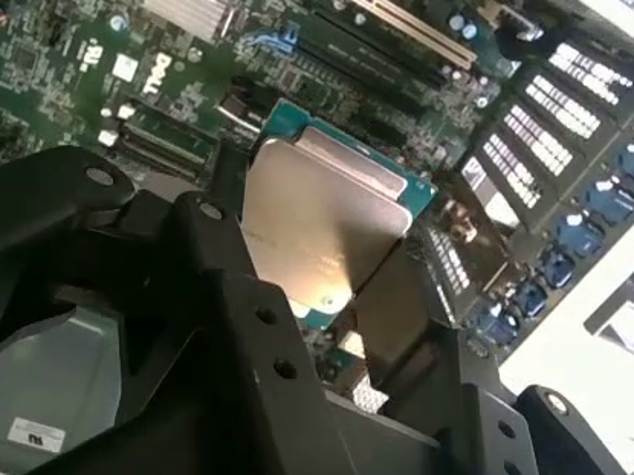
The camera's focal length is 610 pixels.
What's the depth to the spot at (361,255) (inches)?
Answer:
about 5.9 in
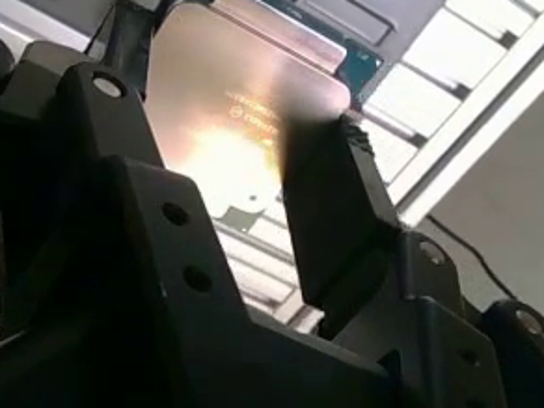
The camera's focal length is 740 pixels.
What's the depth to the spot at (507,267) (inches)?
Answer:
about 66.9 in
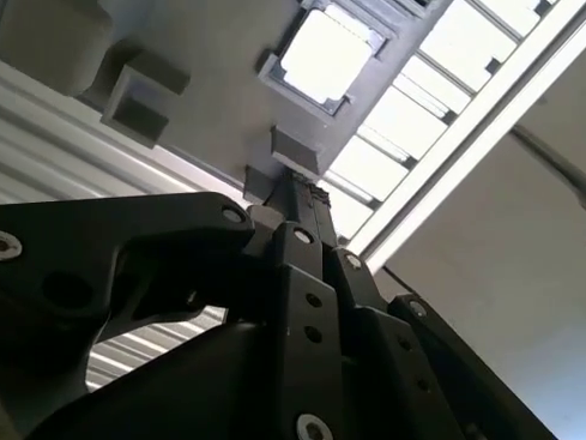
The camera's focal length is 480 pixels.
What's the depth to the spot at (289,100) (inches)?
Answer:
about 11.8 in
